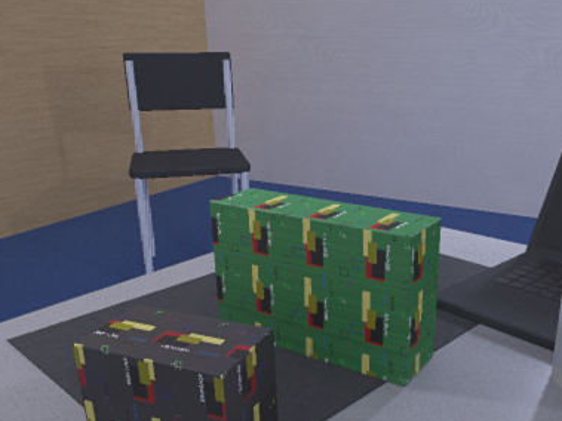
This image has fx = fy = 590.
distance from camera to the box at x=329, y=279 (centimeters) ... 51.2
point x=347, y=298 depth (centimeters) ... 50.5
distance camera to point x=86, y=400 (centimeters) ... 43.5
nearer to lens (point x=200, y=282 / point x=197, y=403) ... point x=197, y=403
